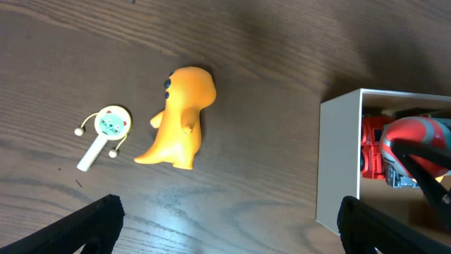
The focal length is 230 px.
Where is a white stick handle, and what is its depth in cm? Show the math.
Pixel: (99, 143)
Edges: (81, 169), (103, 137)
Size in pixels = √((103 - 81)² + (169 - 137)²) = 39 px
Real size ≈ 5.5 cm
Depth = focal length · real size / size in pixels = 230 · 5.5 / 39 = 32.4 cm
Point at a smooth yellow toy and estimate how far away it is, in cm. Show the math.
Pixel: (190, 95)
Edges: (164, 161), (197, 68)
Size in pixels = √((197 - 164)² + (161 - 68)²) = 99 px
Real size ≈ 12.9 cm
Depth = focal length · real size / size in pixels = 230 · 12.9 / 99 = 30.0 cm
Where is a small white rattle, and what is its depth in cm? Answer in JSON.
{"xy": [113, 118], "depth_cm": 33.3}
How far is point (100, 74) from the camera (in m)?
0.344
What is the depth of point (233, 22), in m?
0.370
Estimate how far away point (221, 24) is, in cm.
36.8
